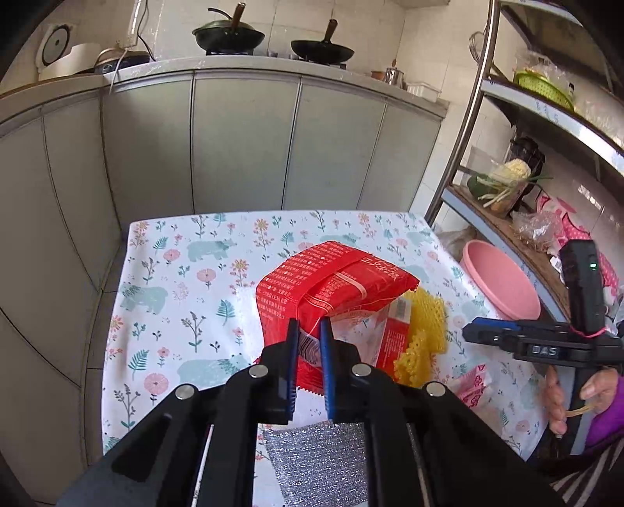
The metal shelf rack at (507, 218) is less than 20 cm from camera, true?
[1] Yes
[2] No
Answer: [2] No
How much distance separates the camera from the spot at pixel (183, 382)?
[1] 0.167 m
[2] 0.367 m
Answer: [1] 0.167 m
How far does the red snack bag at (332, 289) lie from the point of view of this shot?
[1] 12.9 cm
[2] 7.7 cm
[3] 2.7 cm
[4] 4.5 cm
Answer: [1] 12.9 cm
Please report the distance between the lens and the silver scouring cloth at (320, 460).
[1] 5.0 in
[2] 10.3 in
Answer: [1] 5.0 in
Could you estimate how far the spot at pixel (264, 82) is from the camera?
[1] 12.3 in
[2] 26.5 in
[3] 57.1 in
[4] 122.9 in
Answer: [2] 26.5 in
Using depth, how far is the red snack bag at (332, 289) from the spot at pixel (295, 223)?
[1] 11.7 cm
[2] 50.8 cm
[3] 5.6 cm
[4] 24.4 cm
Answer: [4] 24.4 cm
